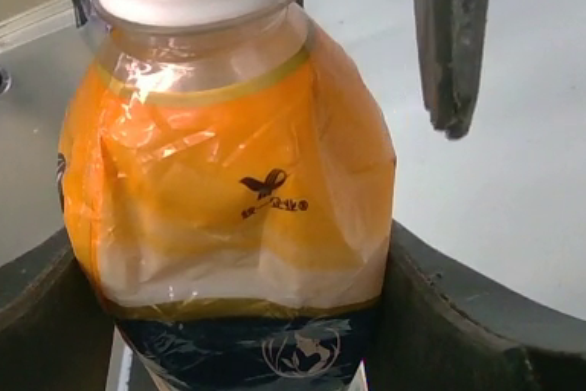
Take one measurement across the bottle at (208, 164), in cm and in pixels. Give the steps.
Physical size ≈ 5.7 cm
Opposite edges: (60, 164), (394, 164)
Apparent size = 394 − 60 = 334 px
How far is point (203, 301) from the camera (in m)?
0.10
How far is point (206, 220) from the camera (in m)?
0.09
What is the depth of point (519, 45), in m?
0.49
